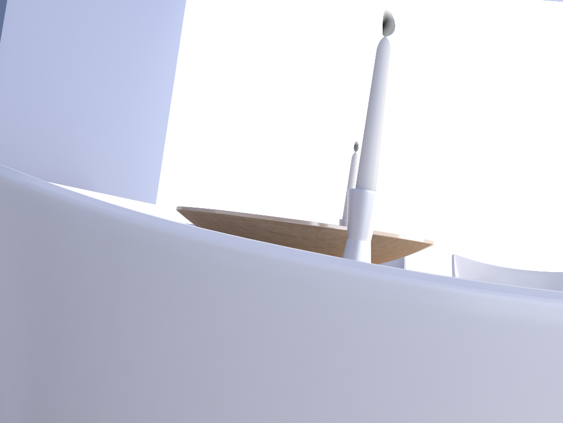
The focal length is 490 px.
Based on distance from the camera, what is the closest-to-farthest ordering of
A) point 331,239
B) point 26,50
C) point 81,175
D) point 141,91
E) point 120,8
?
point 331,239, point 26,50, point 81,175, point 120,8, point 141,91

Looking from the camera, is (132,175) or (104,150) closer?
(104,150)

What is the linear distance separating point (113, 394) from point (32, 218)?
8cm

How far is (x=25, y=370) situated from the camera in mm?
212

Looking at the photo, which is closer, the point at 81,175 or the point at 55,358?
the point at 55,358

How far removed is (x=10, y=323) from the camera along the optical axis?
8.6 inches

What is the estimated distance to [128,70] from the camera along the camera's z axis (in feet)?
9.56

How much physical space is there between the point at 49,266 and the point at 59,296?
1cm

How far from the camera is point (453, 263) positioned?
63.5 inches

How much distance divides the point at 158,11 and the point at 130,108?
736mm

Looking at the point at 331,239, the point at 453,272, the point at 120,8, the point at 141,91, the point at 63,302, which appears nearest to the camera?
the point at 63,302

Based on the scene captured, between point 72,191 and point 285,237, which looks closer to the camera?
point 72,191

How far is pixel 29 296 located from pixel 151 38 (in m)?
3.28

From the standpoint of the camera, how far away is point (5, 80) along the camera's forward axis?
1.90 metres

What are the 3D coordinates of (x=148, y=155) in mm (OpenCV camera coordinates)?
(-924, -387, 3380)

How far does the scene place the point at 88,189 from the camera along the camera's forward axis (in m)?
2.63

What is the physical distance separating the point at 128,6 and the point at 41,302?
299 cm

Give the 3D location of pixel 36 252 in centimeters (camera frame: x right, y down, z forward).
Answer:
(-10, 2, 20)

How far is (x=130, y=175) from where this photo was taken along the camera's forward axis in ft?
10.3

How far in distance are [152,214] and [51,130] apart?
592 millimetres

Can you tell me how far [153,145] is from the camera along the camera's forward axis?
3453mm

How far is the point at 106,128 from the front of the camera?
9.02ft

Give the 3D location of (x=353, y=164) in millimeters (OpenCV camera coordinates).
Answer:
(196, -128, 1332)
